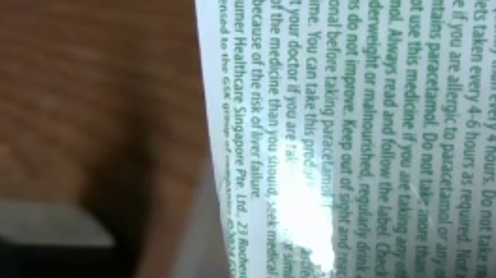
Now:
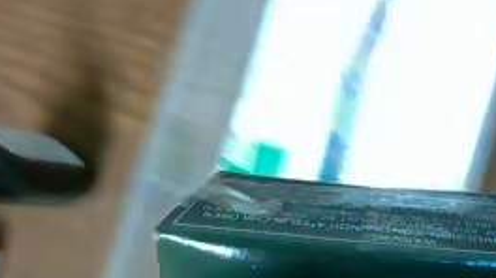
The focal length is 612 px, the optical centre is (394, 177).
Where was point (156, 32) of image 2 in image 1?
hidden
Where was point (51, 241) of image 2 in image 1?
out of view
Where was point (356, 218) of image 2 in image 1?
moved
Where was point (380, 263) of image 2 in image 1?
moved
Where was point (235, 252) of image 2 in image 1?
moved
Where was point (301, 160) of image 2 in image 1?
out of view
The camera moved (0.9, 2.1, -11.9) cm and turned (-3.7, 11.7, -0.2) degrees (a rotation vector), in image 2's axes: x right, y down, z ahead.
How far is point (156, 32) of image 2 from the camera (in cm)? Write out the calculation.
Same point in image 1: hidden, so can't triangulate
Depth by eye ~ 36.7 cm
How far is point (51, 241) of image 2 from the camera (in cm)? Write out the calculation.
Same point in image 1: out of view, so can't triangulate
Depth by eye ~ 37.0 cm
